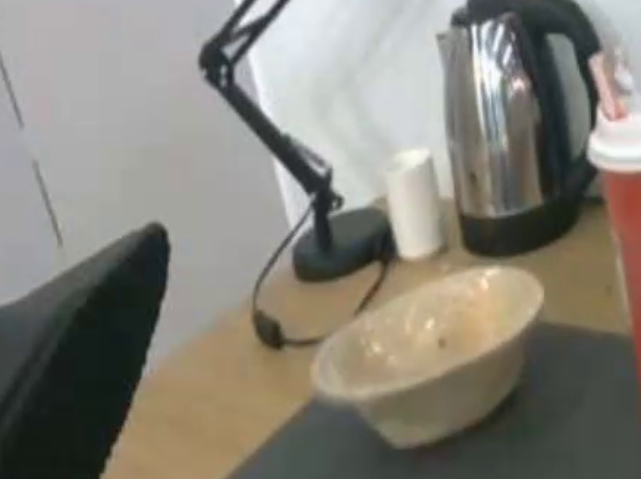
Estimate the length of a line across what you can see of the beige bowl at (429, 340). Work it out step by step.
True span ~ 12.9 cm
Edges: (407, 295), (471, 423)
Apparent span = sqrt((471 - 407)**2 + (423 - 295)**2) = 143 px
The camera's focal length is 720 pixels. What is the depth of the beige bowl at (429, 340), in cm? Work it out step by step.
Distance from the camera = focal length * true span / apparent span = 720 * 12.9 / 143 = 65.0 cm
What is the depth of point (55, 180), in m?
1.203
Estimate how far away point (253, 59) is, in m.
1.356
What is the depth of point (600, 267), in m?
0.800
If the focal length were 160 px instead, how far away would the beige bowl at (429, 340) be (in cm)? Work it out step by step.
Distance from the camera = focal length * true span / apparent span = 160 * 12.9 / 143 = 14.4 cm
